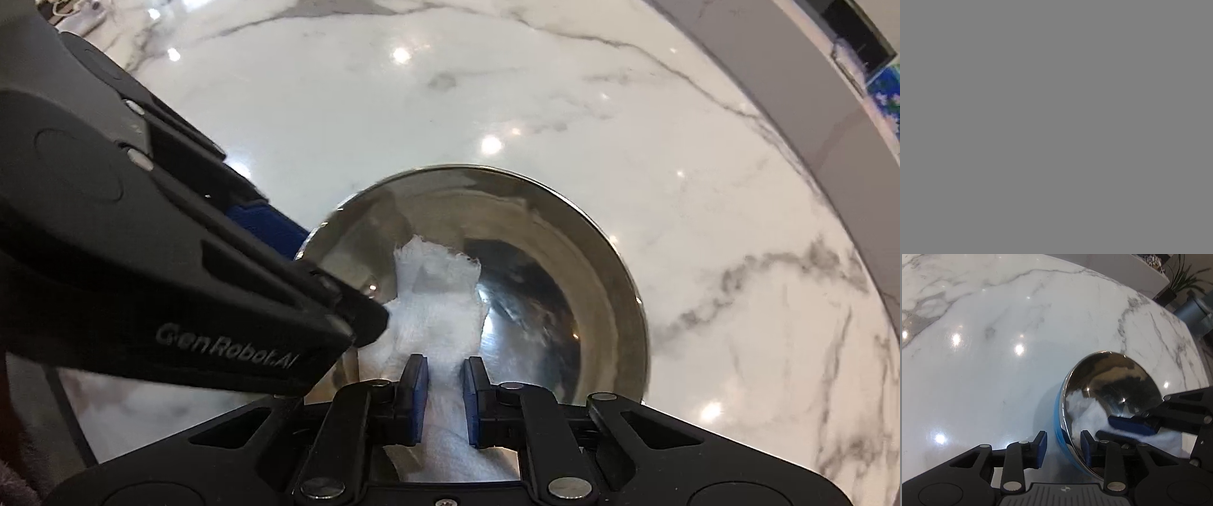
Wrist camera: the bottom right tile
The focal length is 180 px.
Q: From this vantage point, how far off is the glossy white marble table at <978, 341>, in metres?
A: The glossy white marble table at <978, 341> sits about 0.203 metres away.
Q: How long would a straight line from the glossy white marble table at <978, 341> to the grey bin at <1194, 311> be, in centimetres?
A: They're about 186.6 centimetres apart.
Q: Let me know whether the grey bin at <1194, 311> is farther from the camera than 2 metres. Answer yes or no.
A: no
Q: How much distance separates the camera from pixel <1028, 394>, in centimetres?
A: The camera is 19.9 centimetres from pixel <1028, 394>.
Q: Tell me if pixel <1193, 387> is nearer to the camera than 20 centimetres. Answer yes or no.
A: no
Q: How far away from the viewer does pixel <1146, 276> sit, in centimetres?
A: It's 117.8 centimetres away.
